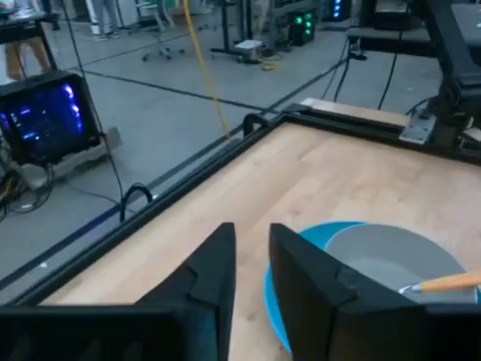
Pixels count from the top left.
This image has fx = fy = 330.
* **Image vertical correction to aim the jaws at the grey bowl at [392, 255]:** Down
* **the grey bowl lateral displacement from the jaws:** Right: 21 centimeters
